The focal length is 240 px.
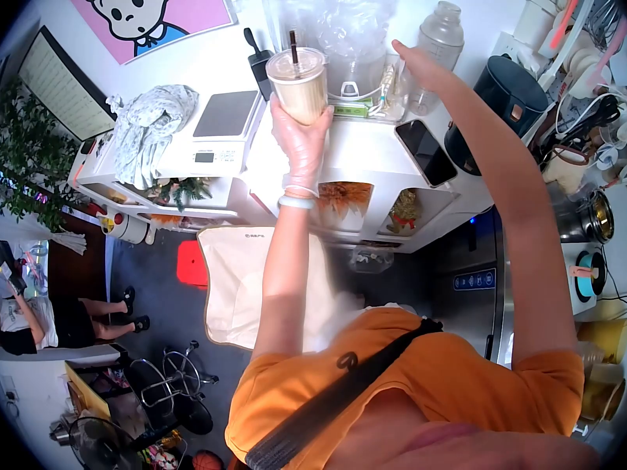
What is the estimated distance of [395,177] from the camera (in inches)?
19.60

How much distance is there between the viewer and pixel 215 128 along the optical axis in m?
0.482

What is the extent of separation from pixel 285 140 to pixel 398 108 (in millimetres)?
253

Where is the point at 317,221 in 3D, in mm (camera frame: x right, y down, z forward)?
(16, -49, 899)

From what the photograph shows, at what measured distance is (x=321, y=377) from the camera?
0.751 feet

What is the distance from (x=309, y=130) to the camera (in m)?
0.355

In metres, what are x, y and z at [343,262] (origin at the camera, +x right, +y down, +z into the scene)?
(0.129, 0.119, 1.047)

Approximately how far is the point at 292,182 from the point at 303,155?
47 mm

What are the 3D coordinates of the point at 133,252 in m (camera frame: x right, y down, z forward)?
(-1.529, 0.166, 1.617)

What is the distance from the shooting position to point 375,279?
1.334 m

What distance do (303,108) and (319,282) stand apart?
2.330ft

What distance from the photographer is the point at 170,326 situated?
1451 mm

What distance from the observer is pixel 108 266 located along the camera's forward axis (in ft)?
5.372

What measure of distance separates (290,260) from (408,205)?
0.596 metres

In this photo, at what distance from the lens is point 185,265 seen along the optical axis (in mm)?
1210

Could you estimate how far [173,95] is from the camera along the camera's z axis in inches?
19.28
